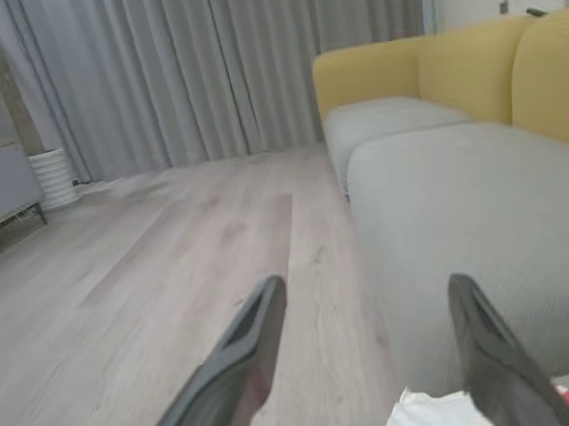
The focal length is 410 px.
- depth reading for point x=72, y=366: 3.8 ft.
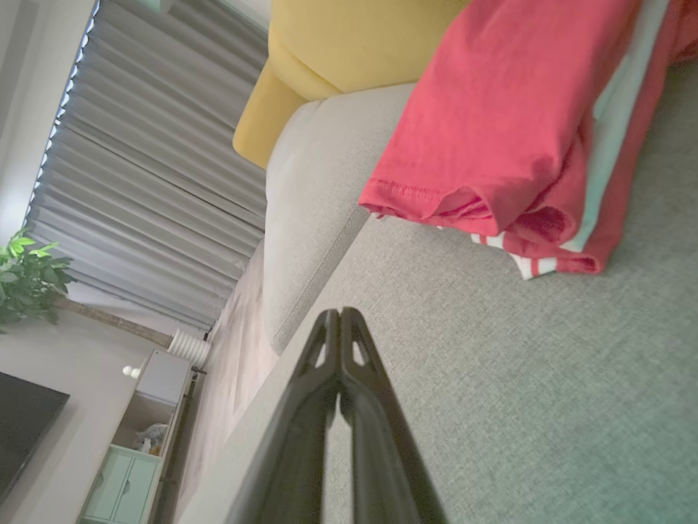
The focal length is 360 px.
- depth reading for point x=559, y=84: 0.5 ft.
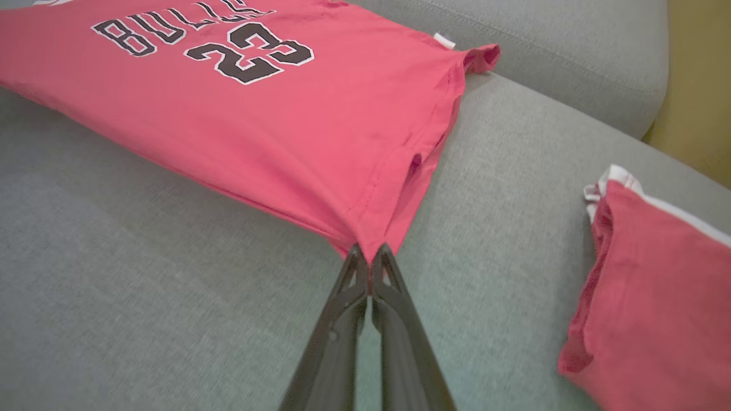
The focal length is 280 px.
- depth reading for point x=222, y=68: 0.7 ft.
